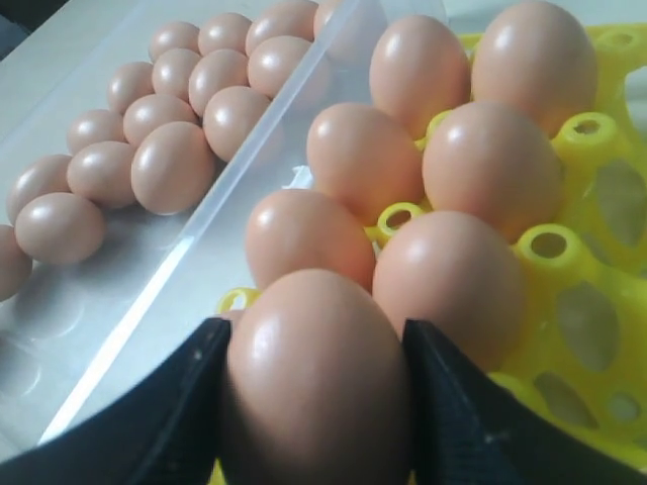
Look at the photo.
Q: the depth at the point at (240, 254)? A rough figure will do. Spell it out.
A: Eight inches
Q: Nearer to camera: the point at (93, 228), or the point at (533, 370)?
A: The point at (533, 370)
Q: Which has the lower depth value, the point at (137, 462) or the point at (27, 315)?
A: The point at (137, 462)
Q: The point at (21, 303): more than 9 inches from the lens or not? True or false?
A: True
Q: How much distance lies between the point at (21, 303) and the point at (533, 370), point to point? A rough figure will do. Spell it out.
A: Twelve inches
